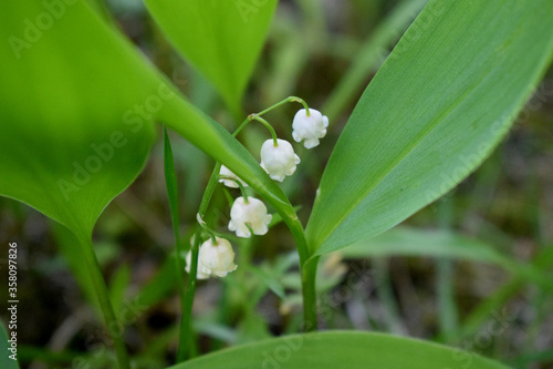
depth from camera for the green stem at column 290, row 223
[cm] 14.5
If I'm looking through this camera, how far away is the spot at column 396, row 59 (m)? 0.154
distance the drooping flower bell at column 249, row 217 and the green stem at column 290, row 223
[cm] 1.2
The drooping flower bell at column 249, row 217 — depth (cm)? 15.4
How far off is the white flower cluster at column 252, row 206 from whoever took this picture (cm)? 15.4
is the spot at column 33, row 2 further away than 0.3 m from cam No.
